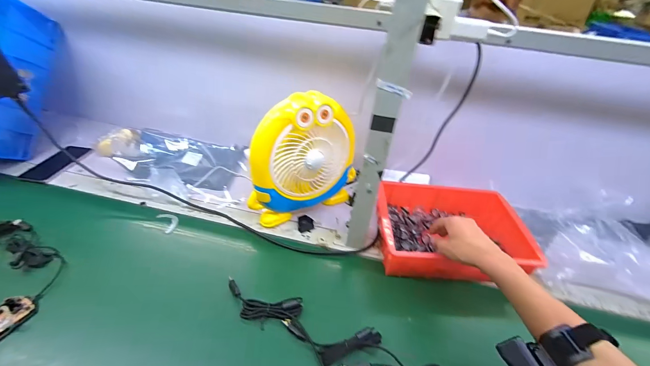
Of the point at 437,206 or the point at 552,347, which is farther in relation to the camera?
the point at 437,206

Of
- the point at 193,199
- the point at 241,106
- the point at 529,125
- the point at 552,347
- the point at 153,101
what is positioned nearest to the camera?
the point at 552,347

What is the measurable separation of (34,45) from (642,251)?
1408 mm

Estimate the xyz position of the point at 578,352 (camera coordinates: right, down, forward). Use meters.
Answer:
(0.271, 0.181, 0.293)

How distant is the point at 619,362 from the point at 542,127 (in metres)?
1.235

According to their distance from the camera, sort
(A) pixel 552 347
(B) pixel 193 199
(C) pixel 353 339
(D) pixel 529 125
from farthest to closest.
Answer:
(D) pixel 529 125 → (B) pixel 193 199 → (C) pixel 353 339 → (A) pixel 552 347

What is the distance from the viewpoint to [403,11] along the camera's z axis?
1.042 ft

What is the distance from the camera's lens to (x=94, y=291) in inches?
19.00

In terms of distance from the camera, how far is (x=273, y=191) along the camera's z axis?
564 mm

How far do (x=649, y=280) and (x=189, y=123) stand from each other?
128.3 centimetres

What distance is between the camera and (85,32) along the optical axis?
749 millimetres

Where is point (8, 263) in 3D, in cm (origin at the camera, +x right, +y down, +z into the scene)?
(-55.5, 14.1, 48.2)

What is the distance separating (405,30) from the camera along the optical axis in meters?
0.327

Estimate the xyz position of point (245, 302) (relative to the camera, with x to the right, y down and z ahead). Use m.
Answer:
(-0.133, 0.200, 0.460)

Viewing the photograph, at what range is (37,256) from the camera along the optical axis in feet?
1.647

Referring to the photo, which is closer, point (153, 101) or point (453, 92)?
point (453, 92)

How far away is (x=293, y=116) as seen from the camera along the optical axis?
0.501 metres

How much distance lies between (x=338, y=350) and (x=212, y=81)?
96.0 cm

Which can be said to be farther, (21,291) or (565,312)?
(21,291)

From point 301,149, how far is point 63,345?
0.490 meters

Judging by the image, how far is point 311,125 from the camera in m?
0.523

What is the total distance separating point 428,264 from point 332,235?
20.3cm

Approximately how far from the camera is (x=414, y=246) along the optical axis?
0.558 meters
